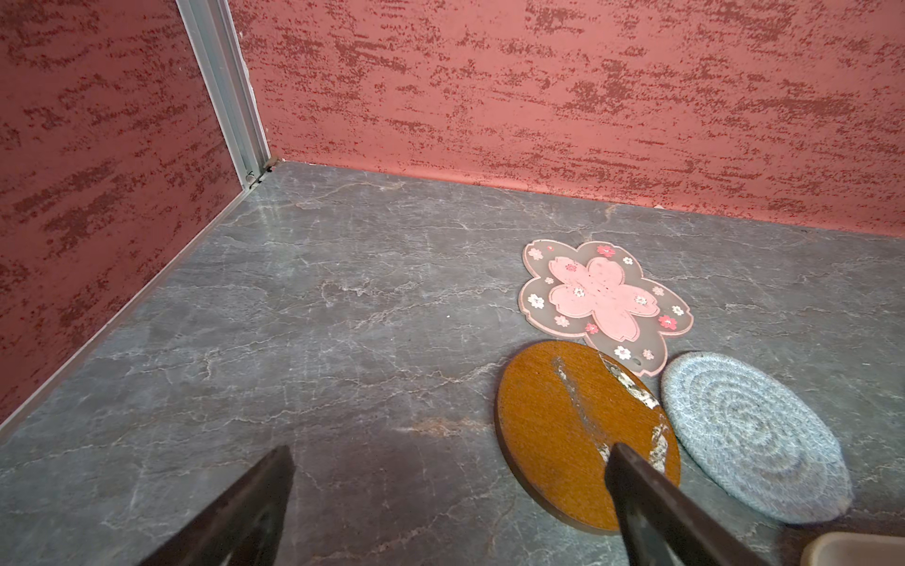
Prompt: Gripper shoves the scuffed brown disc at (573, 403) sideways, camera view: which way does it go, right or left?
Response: right

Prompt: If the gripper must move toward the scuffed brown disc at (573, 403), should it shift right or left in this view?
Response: right

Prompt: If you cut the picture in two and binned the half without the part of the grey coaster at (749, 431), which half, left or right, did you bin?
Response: left

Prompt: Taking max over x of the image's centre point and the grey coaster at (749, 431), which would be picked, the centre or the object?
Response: the object

